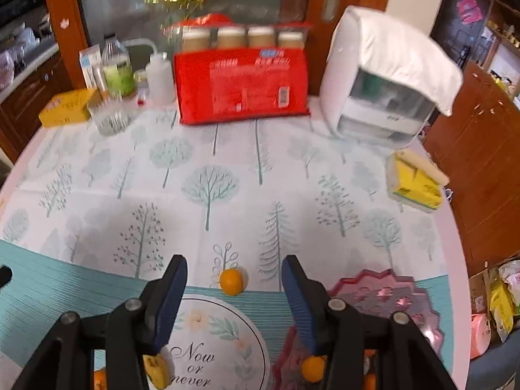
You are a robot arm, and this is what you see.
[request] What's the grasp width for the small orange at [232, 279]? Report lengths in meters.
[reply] 0.030
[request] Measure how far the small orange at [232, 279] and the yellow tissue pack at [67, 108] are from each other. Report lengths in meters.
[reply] 0.578
